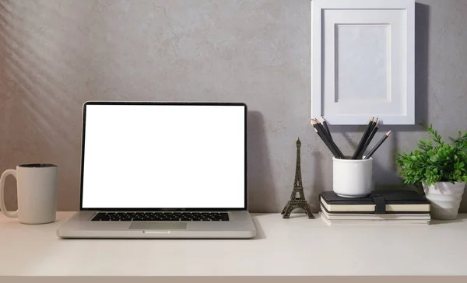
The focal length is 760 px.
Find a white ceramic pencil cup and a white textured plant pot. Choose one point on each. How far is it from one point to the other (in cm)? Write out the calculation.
White ceramic pencil cup: pixel (352, 177), depth ≈ 155.5 cm
White textured plant pot: pixel (444, 199), depth ≈ 155.7 cm
Offset in the image plane ≈ 19.5 cm
Depth offset = 155.7 − 155.5 = 0.2 cm
Straight-line distance = √(offset in the image plane² + depth offset²) = √(19.5² + 0.2²) = 19.5 cm
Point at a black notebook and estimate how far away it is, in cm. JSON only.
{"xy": [376, 202], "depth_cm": 151.8}
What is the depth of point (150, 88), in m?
1.648
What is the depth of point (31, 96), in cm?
164.5
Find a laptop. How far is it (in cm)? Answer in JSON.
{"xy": [163, 171], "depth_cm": 158.5}
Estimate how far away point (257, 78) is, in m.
1.648
